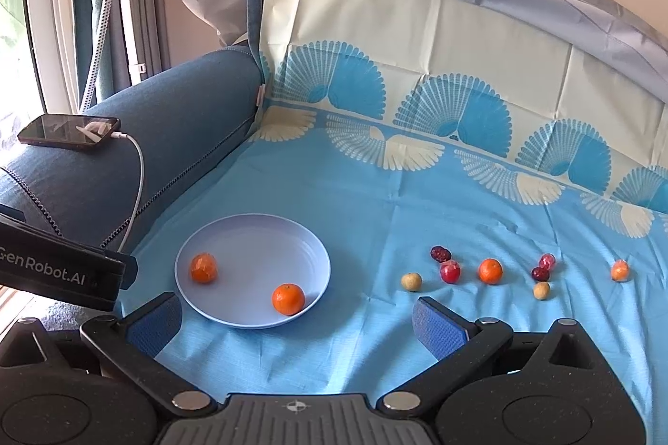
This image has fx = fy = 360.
If the phone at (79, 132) were shoved straight away from the orange fruit at (288, 299), which way would it slide in the camera's view, right or left?

Left.

If this photo were rotated 90 degrees counterclockwise, would the orange fruit at (288, 299) end up above or below the phone?

Above.

